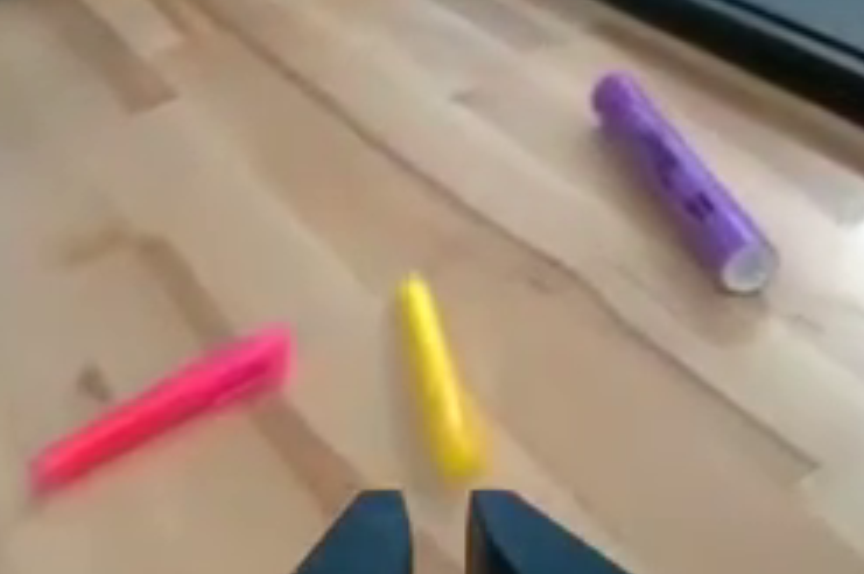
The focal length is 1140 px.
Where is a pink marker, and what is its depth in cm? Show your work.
Location: (250, 365)
Endpoints: (34, 466), (288, 349)
Apparent size = sqrt((288 - 34)^2 + (466 - 349)^2) = 280 px
Real size: about 8.1 cm
Distance from the camera = focal length * real size / apparent size = 1140 * 8.1 / 280 = 33.0 cm
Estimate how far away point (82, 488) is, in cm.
32.2
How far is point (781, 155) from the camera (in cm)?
39.4
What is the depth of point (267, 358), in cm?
34.3
